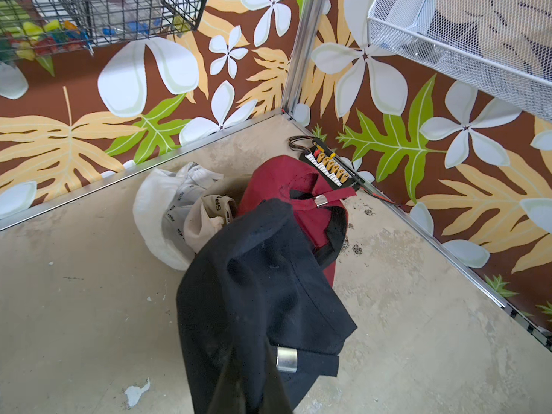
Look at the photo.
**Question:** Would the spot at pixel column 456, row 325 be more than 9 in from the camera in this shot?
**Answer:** yes

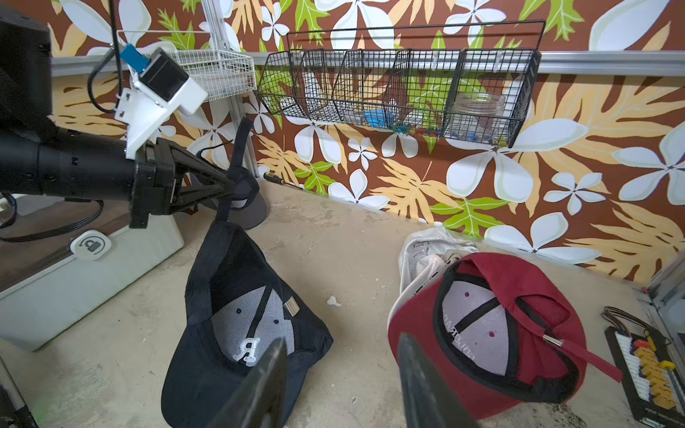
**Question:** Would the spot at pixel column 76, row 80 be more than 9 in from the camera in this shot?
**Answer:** yes

